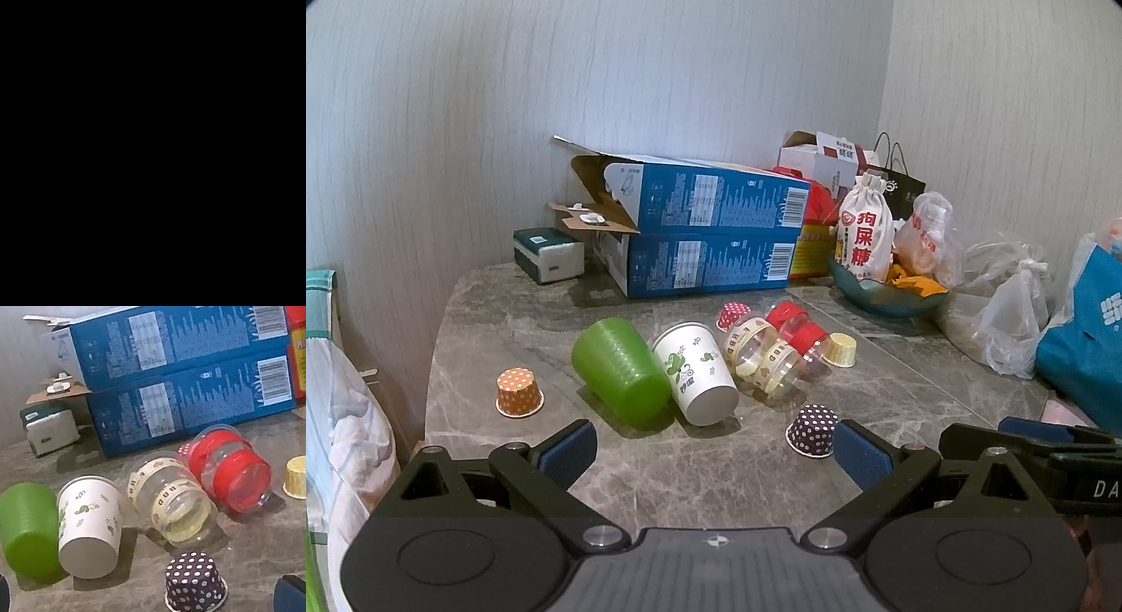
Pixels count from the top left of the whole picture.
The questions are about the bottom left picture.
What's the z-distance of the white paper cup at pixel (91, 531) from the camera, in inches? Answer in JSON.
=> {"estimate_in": 13.6}
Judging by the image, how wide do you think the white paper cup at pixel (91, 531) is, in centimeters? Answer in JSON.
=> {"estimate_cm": 5.6}
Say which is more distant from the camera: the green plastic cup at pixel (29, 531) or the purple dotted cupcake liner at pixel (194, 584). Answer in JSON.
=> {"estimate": "green plastic cup"}
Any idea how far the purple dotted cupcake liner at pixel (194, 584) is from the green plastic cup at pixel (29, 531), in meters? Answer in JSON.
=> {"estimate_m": 0.162}
